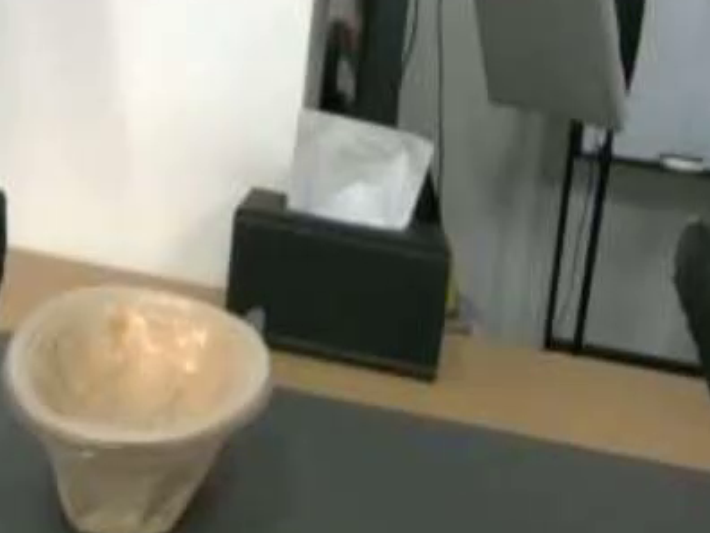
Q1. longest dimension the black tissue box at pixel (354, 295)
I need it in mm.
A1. Around 192 mm

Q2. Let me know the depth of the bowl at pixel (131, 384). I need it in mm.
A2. Around 574 mm

